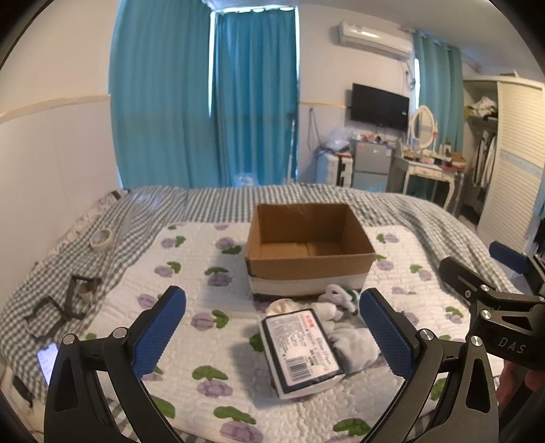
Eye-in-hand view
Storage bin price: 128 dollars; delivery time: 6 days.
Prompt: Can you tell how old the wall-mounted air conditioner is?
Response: I can't tell its age from here.

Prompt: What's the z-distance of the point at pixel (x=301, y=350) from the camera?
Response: about 0.226 m

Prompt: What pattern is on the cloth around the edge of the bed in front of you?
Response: A dark and light check.

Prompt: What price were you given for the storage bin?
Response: 128 dollars.

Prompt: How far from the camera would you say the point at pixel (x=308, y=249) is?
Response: about 0.499 m

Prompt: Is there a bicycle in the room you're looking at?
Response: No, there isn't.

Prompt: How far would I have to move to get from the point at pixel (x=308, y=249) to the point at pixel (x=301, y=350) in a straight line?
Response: about 0.296 m

